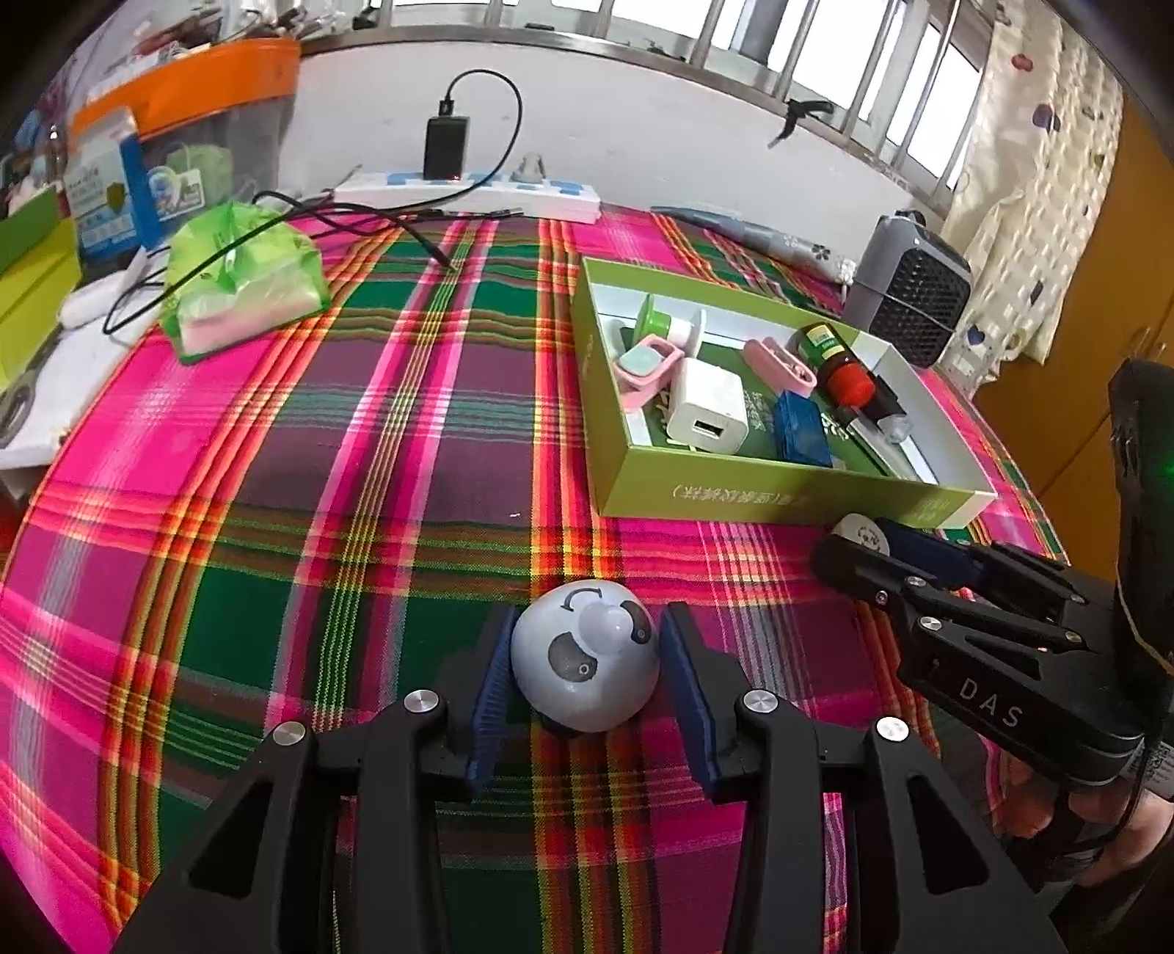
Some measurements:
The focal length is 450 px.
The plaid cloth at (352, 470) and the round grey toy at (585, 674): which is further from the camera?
plaid cloth
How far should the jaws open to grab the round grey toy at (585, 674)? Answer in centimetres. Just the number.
3.7
